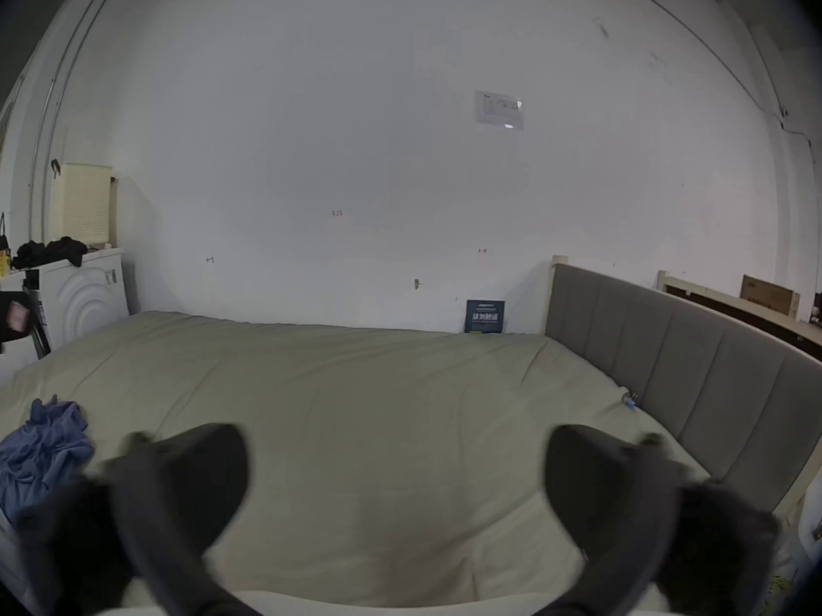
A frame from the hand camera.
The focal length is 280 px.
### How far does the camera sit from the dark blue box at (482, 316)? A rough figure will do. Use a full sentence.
The distance between the lens and the dark blue box at (482, 316) is 119 centimetres.

